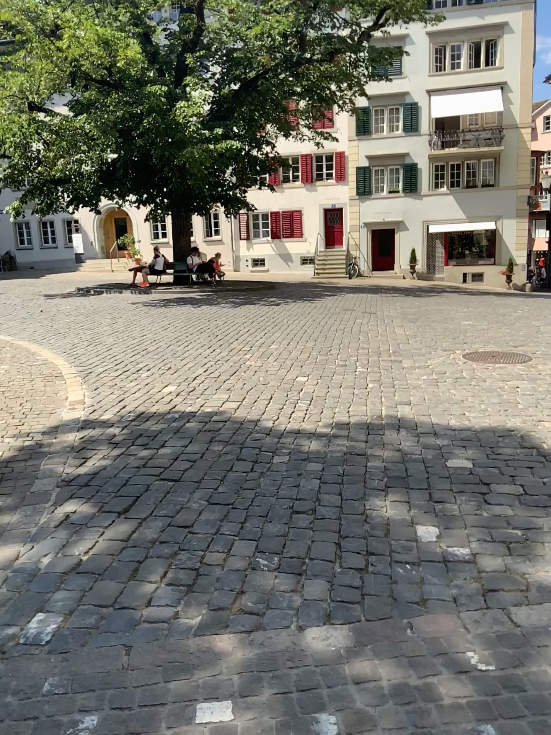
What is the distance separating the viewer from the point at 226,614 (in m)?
2.49

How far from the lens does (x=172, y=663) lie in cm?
219

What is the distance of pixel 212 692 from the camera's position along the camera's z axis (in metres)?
2.03

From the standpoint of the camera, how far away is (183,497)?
3627mm

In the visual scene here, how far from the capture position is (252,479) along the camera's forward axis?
3.87m

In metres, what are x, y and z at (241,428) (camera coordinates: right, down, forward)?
(-0.28, 0.50, 4.89)

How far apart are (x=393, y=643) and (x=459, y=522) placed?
3.70 ft

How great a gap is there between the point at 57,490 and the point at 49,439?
1081 millimetres

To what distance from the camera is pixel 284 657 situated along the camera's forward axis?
7.25 feet

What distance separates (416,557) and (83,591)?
1.53 metres

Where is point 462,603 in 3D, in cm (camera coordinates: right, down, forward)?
(77, 98, 254)

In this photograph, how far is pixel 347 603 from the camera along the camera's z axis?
256 centimetres

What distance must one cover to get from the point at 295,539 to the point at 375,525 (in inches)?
17.8

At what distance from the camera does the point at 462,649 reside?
2.23 m

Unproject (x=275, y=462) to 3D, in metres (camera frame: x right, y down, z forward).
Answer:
(-0.01, 0.66, 4.16)

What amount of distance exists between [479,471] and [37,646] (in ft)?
9.02

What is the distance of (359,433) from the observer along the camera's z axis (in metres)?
4.68
